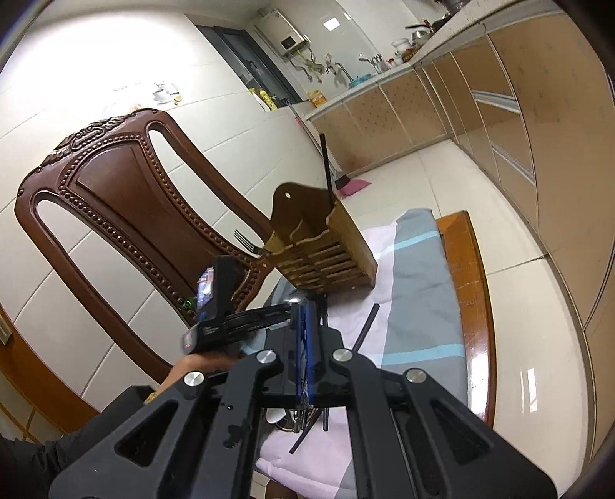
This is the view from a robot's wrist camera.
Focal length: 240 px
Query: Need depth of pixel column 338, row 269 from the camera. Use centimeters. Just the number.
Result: 36.0
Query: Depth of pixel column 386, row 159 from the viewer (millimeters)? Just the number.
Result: 2072
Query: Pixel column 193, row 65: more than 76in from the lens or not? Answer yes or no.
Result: No
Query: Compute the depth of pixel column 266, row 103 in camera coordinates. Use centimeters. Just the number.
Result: 161.5
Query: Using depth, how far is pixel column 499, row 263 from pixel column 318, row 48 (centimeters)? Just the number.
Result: 268.1
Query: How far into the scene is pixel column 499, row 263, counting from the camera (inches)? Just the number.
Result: 24.7
